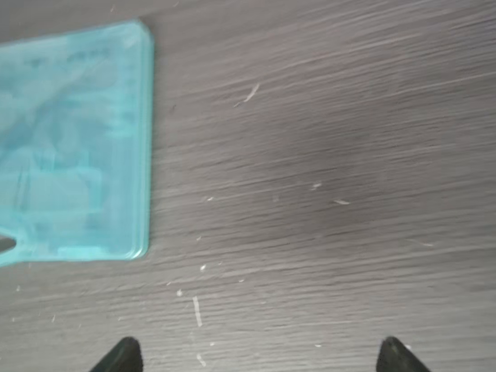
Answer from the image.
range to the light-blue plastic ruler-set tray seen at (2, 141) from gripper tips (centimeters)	27.7
